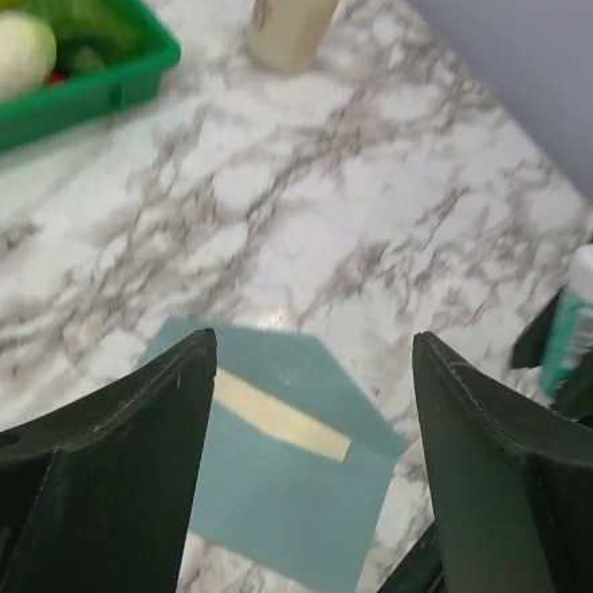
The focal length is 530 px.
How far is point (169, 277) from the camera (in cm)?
42.9
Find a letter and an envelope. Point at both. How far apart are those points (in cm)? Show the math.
Letter: pixel (281, 416), depth ~ 41.4 cm
Envelope: pixel (286, 487), depth ~ 39.4 cm
Gap in the image plane ~ 4.9 cm
Depth gap = 41.4 - 39.4 = 2.0 cm
Straight-line distance = sqrt(gap in the image plane**2 + depth gap**2) = sqrt(4.9**2 + 2.0**2) = 5.3 cm
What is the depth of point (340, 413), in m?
0.434
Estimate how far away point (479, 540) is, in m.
0.082
